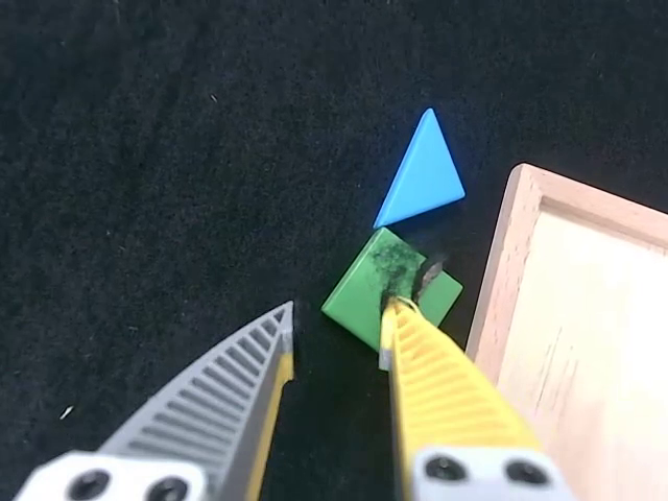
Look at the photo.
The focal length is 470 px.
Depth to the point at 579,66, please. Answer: 17.8 centimeters
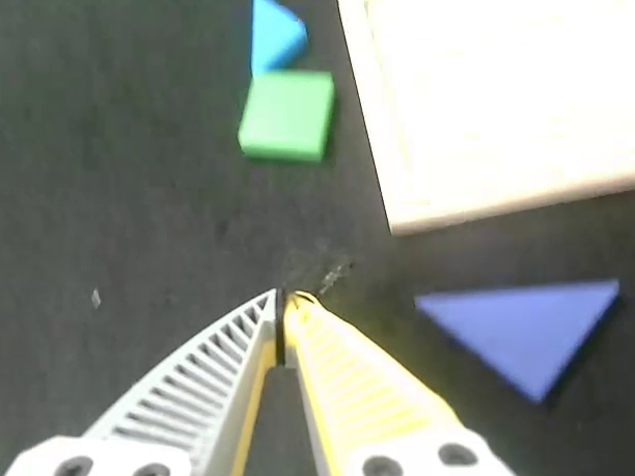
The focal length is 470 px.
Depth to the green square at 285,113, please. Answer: 20.2 centimeters
